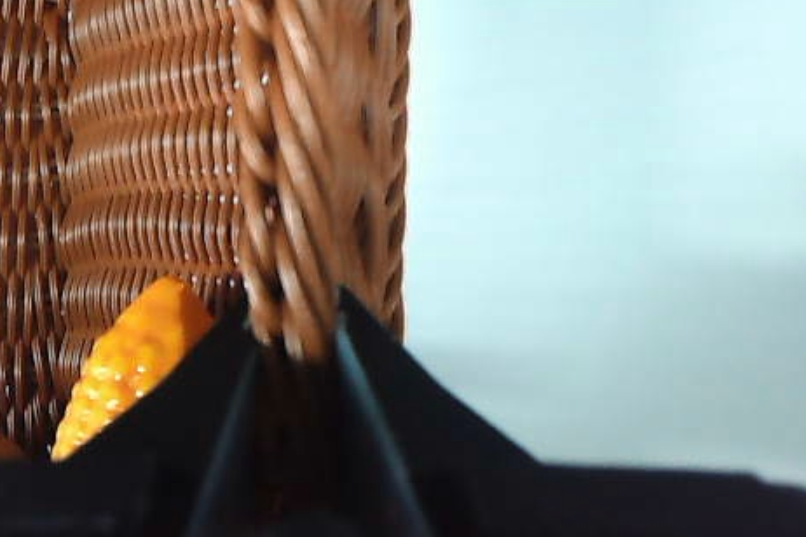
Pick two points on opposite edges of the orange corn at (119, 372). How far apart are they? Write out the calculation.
Actual size ≈ 5.3 cm
Opposite edges: (52, 447), (192, 292)
Size in the image = √((192 - 52)² + (447 - 292)²) = 209 px
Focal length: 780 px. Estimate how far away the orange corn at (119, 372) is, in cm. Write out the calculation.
Depth = focal length · actual size / size in the image = 780 · 5.3 / 209 = 19.8 cm
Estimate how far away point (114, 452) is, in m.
0.080
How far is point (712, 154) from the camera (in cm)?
31.4
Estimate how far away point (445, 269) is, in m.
0.365
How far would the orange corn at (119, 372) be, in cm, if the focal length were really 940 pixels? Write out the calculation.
Depth = focal length · actual size / size in the image = 940 · 5.3 / 209 = 23.8 cm
